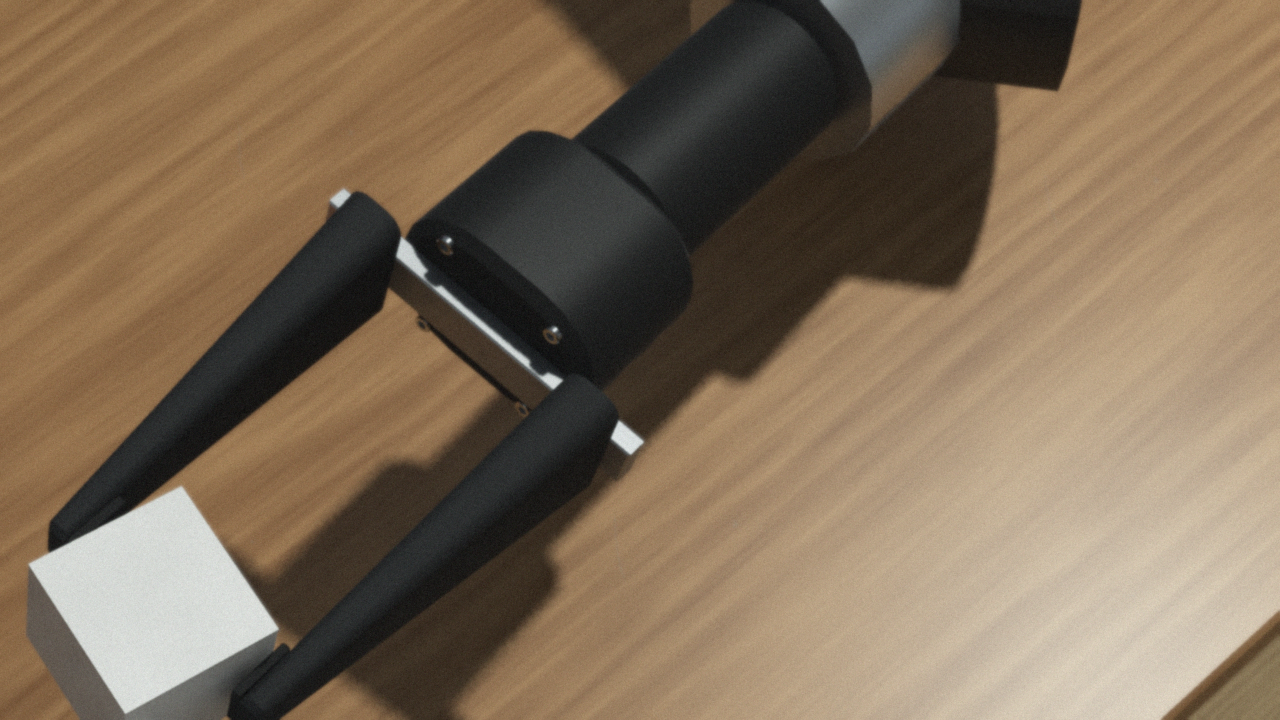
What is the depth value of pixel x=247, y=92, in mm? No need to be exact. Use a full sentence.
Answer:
From the viewpoint of this photo, pixel x=247, y=92 is 780 mm away.
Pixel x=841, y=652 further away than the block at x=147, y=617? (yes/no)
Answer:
Yes.
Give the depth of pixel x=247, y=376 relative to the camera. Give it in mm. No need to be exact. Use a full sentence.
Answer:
By my estimate, pixel x=247, y=376 is 573 mm from the camera.
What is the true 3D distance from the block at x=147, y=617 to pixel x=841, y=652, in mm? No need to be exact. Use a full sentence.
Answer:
The actual distance between the block at x=147, y=617 and pixel x=841, y=652 is close to 231 mm.
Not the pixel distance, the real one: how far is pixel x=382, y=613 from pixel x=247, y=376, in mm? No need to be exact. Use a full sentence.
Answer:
The actual distance between pixel x=382, y=613 and pixel x=247, y=376 is close to 66 mm.
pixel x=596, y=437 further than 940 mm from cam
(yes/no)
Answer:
No.
